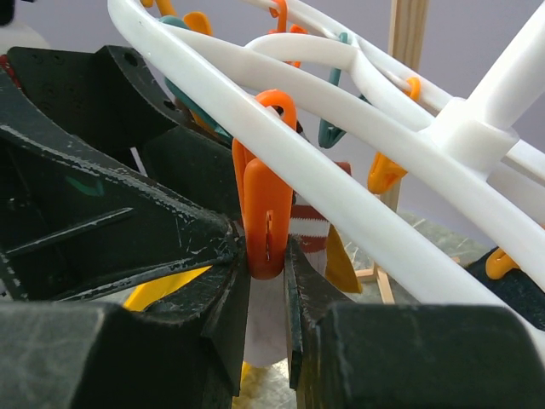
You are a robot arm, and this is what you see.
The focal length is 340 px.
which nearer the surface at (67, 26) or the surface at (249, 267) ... The surface at (249, 267)
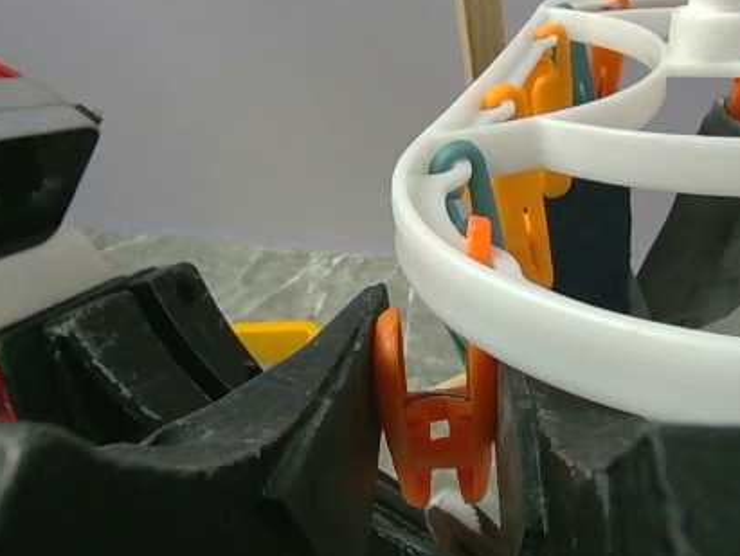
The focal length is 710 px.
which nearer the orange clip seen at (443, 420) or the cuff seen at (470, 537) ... The orange clip
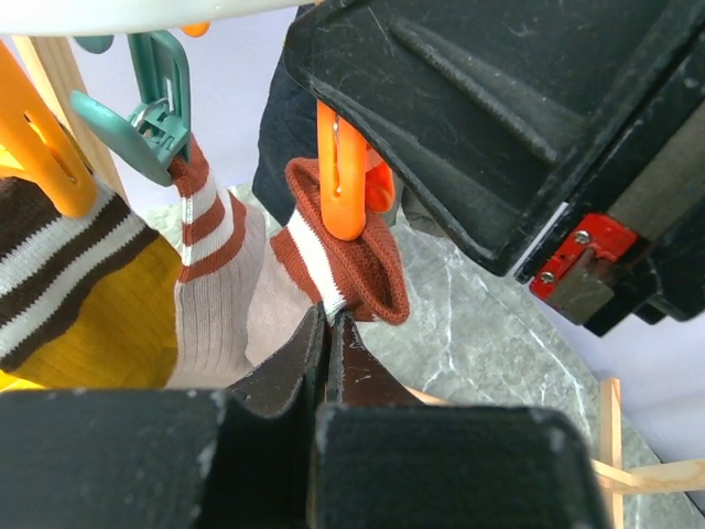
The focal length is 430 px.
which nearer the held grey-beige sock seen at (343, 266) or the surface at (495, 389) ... The held grey-beige sock seen at (343, 266)
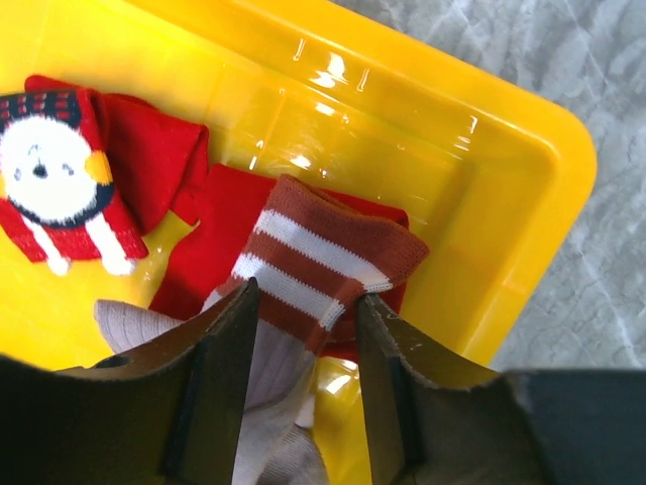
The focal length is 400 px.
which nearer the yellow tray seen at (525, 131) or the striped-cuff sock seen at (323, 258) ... The yellow tray
